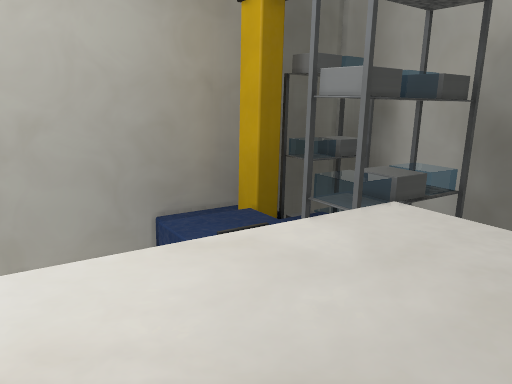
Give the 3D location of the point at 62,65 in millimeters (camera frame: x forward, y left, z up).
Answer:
(2467, 1165, 761)

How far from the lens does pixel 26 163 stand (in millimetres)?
2459

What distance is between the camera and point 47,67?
242.4cm

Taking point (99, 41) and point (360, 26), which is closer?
point (99, 41)

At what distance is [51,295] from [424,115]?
3.039 meters

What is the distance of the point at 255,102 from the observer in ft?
9.068

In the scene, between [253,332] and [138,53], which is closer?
[253,332]

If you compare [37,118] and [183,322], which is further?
[37,118]

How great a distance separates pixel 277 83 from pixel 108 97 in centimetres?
111.6

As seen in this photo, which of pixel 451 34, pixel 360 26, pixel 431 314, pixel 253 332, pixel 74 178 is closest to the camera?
pixel 253 332

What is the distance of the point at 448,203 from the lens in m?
3.034

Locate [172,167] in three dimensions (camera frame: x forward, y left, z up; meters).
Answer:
(3.006, 0.612, 0.180)

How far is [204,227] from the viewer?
8.084ft

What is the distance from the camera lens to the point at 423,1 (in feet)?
7.204

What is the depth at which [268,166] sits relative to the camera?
288.1 cm

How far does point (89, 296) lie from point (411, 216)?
86.5 centimetres

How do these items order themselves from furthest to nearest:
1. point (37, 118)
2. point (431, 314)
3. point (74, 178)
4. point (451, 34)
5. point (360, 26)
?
point (360, 26), point (451, 34), point (74, 178), point (37, 118), point (431, 314)

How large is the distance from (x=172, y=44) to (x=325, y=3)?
4.889 feet

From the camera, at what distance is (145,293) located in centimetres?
66.0

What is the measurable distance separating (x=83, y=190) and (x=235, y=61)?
145.7 cm

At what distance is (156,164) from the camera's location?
2931 mm

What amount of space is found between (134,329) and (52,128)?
7.534 ft

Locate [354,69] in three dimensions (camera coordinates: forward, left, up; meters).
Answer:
(1.815, -0.436, 0.542)
